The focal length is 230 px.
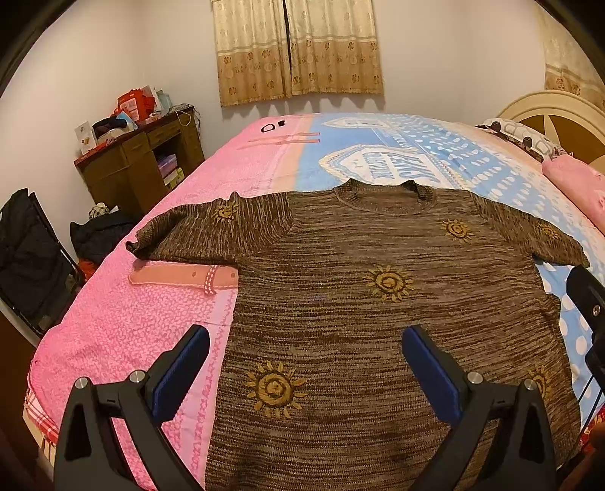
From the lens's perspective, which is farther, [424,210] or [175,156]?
[175,156]

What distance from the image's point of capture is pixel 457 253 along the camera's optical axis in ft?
0.846

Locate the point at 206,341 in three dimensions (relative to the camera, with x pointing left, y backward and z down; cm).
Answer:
(4.8, -10.0, 3.9)

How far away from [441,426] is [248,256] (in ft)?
0.914

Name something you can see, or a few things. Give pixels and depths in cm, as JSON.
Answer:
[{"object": "flat brown sweater", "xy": [363, 302], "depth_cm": 22.5}]

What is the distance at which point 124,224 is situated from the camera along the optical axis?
1.220 meters

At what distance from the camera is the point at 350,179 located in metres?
0.405

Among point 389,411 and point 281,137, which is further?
point 281,137

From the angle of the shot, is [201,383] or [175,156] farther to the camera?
[175,156]

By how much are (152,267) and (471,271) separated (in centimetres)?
42.8

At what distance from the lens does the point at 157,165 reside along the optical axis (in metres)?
1.387

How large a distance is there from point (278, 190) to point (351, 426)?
15.34 inches

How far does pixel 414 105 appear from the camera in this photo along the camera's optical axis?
65.05 inches

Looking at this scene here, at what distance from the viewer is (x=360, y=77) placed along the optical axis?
1.521 meters

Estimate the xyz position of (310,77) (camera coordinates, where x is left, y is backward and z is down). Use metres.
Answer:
(-0.049, -1.542, -1.578)

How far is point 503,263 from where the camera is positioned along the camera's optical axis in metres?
0.230

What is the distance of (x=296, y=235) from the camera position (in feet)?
1.025

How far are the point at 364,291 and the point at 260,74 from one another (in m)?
2.158
